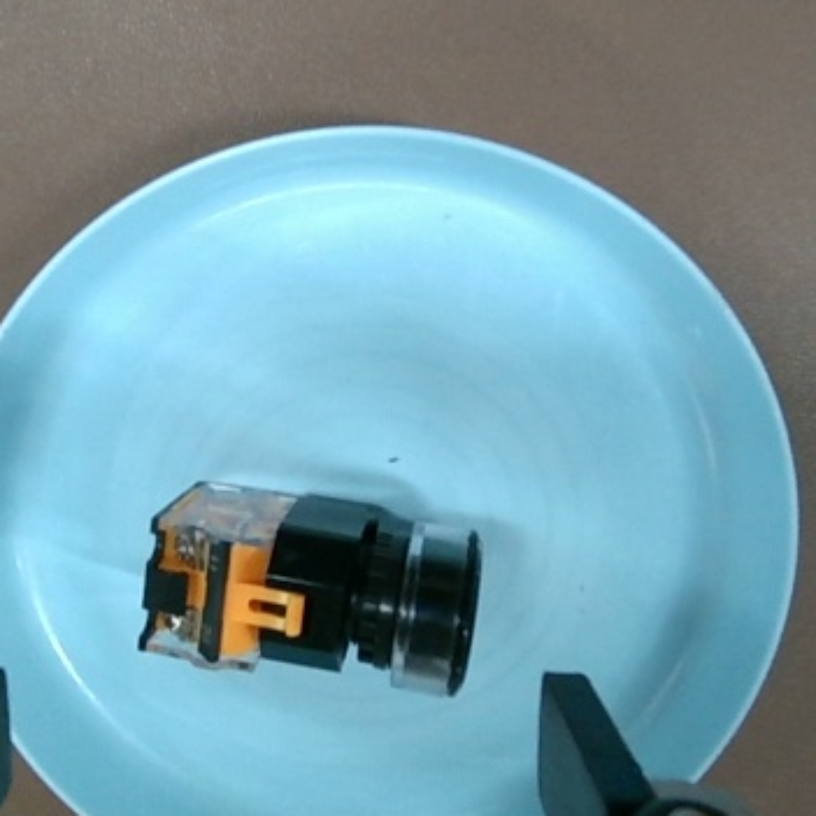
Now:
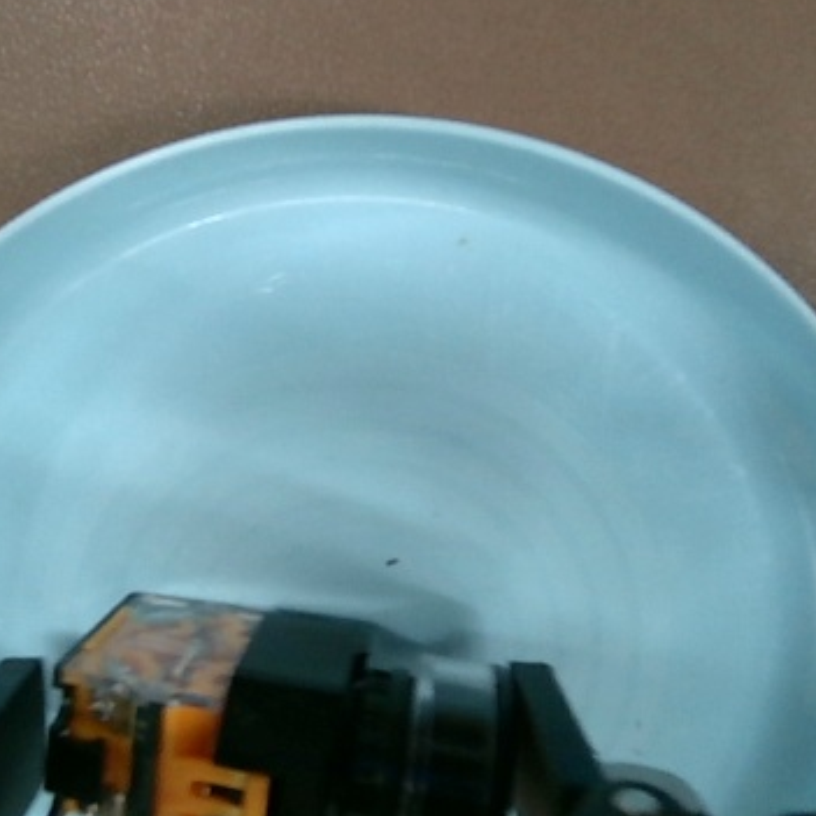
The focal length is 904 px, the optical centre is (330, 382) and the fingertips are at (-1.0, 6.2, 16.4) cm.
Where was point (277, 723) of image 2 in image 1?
[310, 561]
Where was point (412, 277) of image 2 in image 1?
[409, 244]
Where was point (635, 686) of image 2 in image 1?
[577, 556]
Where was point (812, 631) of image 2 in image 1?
[711, 515]
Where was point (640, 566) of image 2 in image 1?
[580, 463]
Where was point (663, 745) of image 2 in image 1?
[599, 603]
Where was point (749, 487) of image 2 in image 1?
[665, 405]
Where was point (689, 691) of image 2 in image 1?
[619, 561]
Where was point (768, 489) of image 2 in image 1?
[679, 408]
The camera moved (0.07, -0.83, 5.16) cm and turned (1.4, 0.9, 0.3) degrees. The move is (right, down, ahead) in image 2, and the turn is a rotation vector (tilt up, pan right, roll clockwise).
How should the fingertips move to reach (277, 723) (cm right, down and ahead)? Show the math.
Same point in image 1: (310, 561)
Lens distortion: small
Corrected for the turn = (310, 561) rotated by (-1.4, -0.9, -0.3) degrees = (297, 584)
Disparity in y = 584 - 723 = -139 px
Pixels from centre = 584 - 382 = 202 px
Depth = (focal length * move down - pixels from centre * move ahead) / disparity = (904 * (-0.83) - 202 * 5.16) / (-139) = (-750.32 - 1042.32) / (-139) = -1792.64 / (-139) = 12.9 cm
Right of the camera = (x - centre x) * depth / focal length = (277 - 330) * 12.9 / 904 = -0.8 cm
Down from the camera = (y - centre y) * depth / focal length = (723 - 382) * 12.9 / 904 = 4.9 cm
From the fingertips = (right, down, depth) - fingertips = (-0.8, 4.9, 12.9) - (-1.0, 6.2, 16.4) = (0.2, -1.3, -3.5) cm
Between the fingers? maybe
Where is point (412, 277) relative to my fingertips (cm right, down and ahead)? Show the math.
Same point in image 1: (409, 244)
Lens distortion: small
Corrected for the turn = (409, 244) rotated by (-1.4, -0.9, -0.3) degrees = (394, 266)
Disparity in x = 394 - 412 = -18 px
Pixels from centre = 394 - 330 = 64 px
Depth = (focal length * move right - pixels from centre * move ahead) / disparity = (904 * 0.07 - 64 * 5.16) / (-18) = (63.28 - 330.24) / (-18) = -266.96 / (-18) = 14.8 cm
Right of the camera = (x - centre x) * depth / focal length = (412 - 330) * 14.8 / 904 = 1.3 cm
Down from the camera = (y - centre y) * depth / focal length = (277 - 382) * 14.8 / 904 = -1.7 cm
From the fingertips = (right, down, depth) - fingertips = (1.3, -1.7, 14.8) - (-1.0, 6.2, 16.4) = (2.3, -7.9, -1.6) cm
Between the fingers? no
